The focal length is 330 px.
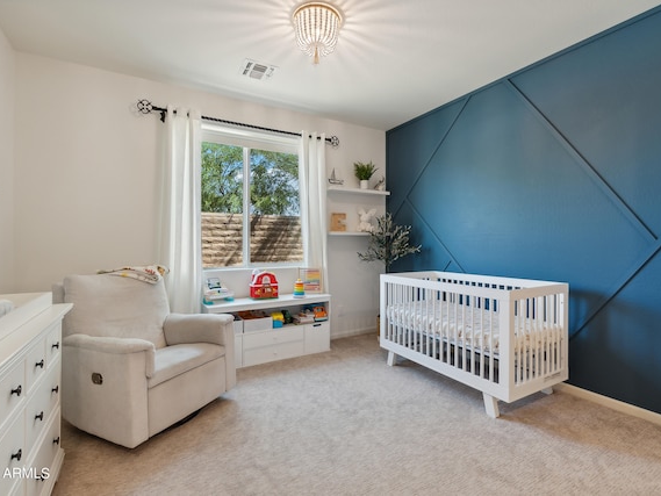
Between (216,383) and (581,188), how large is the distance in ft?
9.48

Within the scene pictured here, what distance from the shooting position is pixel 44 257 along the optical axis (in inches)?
103

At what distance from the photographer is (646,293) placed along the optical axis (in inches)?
80.6

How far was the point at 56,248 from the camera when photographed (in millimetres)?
2647

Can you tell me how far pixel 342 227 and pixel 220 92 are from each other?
6.07 ft

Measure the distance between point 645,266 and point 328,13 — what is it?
2497 millimetres

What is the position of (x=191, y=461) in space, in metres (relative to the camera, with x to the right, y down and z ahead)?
(-0.71, 1.09, 1.71)

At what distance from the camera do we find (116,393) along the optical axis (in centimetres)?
176

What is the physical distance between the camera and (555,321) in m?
2.36

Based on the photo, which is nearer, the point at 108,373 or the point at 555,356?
the point at 108,373

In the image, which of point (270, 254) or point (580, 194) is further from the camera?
point (270, 254)

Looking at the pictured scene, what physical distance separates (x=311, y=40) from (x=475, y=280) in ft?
7.69

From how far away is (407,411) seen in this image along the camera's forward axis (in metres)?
2.17

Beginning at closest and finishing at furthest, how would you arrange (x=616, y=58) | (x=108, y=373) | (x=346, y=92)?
(x=108, y=373)
(x=616, y=58)
(x=346, y=92)

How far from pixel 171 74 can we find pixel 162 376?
7.96 feet

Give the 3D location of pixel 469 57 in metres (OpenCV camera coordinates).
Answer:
(1.07, -1.46, 2.54)

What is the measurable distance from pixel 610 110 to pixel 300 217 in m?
2.77

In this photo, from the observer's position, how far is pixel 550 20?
6.88 ft

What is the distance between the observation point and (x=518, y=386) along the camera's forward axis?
2053 mm

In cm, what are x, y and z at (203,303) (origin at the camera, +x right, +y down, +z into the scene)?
(-114, 50, 304)

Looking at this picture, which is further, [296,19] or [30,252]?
[30,252]

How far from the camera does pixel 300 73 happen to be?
2.82 metres

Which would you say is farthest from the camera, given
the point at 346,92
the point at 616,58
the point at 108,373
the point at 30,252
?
the point at 346,92
